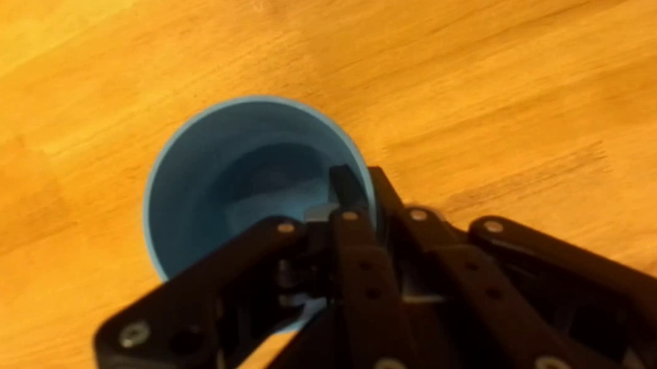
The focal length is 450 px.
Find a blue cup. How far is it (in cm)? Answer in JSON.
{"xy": [246, 160], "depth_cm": 20.7}
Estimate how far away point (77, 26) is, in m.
0.393
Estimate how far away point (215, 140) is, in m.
0.182
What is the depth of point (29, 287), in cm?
42.9
